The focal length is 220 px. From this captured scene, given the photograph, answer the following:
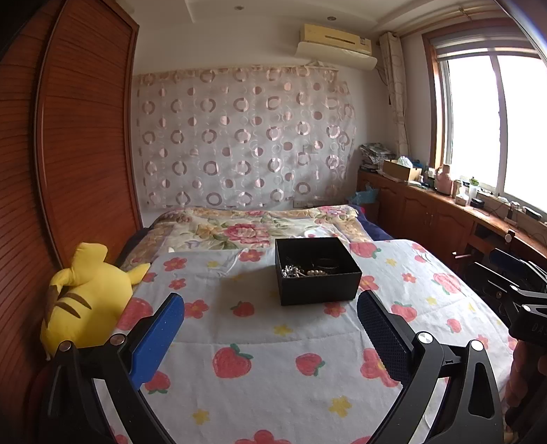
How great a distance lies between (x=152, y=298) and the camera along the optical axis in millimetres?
321

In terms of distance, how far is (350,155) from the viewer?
2196mm

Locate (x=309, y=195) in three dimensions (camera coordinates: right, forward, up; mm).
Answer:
(391, 2289, 285)

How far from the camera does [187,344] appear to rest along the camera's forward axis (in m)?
0.24

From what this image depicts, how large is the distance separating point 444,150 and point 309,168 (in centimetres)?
145.4

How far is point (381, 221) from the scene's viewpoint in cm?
191.5

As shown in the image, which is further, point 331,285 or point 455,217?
point 455,217

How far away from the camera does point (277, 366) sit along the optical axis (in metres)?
0.22

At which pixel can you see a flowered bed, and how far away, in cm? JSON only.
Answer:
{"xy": [271, 373], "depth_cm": 20.8}

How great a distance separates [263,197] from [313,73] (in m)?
1.47

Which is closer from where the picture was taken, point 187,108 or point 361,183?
point 187,108

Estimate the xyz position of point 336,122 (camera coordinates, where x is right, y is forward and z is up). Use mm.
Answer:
(668, 2040, 1059)

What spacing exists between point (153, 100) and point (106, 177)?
4.525 feet

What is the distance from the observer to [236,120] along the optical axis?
1.92 meters

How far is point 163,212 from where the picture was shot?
2.10 m

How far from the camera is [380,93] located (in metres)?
1.98

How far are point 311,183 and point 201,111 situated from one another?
1.35 metres

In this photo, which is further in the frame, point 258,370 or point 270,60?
point 270,60
